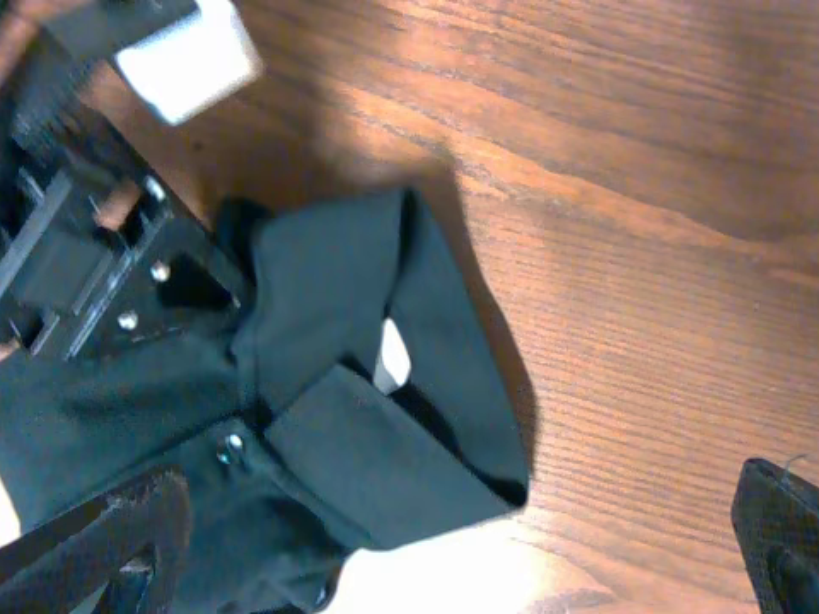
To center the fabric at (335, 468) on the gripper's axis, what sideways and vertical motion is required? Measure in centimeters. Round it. 6 centimeters to the left and 11 centimeters down
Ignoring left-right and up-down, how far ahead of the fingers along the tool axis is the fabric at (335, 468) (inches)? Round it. roughly 6 inches
